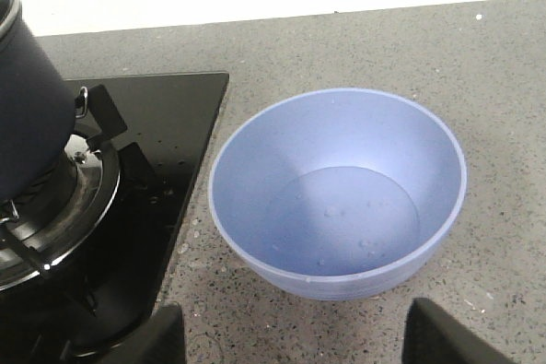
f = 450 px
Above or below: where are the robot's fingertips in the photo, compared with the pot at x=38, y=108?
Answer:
below
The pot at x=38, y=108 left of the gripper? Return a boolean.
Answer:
true
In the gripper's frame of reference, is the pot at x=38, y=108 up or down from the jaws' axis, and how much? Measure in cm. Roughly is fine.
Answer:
up by 3 cm
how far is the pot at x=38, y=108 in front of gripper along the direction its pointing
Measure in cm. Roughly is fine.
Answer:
20 cm
